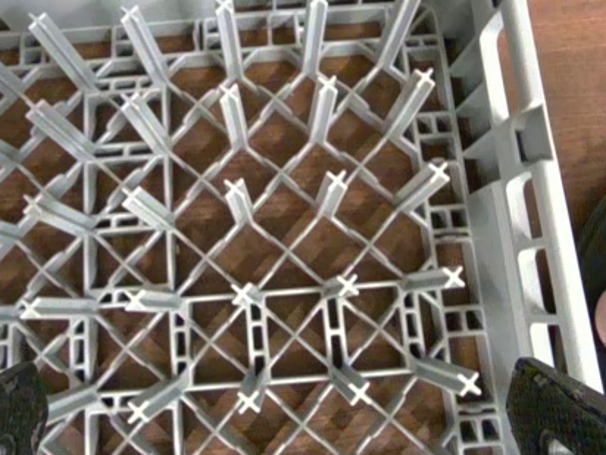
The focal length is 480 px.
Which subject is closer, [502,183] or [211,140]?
[502,183]

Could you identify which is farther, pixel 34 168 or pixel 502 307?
pixel 34 168

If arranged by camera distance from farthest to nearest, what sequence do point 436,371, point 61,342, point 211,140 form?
1. point 211,140
2. point 61,342
3. point 436,371

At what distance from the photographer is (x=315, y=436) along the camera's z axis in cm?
29.3

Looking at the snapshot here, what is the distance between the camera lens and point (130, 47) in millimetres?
344

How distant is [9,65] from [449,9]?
1.052 ft

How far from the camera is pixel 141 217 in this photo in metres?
0.268

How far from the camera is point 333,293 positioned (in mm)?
267

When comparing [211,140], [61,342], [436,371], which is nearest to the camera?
[436,371]

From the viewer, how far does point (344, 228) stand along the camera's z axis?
321 mm

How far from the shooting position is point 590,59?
372 millimetres

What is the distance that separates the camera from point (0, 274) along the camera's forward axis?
313mm

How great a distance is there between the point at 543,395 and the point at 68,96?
0.353 m

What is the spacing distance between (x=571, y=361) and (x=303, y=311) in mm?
152

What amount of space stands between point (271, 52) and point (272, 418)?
0.253 m

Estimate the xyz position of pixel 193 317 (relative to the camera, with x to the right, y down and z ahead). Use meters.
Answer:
(-0.072, 0.059, 0.312)

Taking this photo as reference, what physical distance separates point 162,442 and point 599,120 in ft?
1.255

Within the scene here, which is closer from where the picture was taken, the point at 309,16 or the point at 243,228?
the point at 309,16

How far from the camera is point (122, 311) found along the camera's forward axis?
0.311m

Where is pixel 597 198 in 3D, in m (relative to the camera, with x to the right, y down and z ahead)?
(0.211, -0.021, 0.350)

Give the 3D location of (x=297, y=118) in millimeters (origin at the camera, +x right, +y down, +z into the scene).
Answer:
(-4, -77, 335)

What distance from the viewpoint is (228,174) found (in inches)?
13.09

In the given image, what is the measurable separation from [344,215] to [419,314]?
0.082 meters
